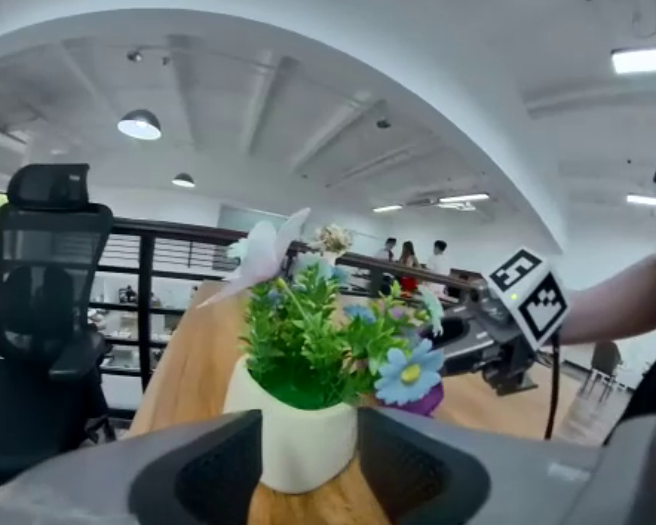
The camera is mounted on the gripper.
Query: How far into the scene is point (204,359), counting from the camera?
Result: I'd say 29 centimeters.
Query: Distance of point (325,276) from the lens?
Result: Its depth is about 18 centimeters.
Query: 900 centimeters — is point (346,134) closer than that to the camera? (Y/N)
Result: Y
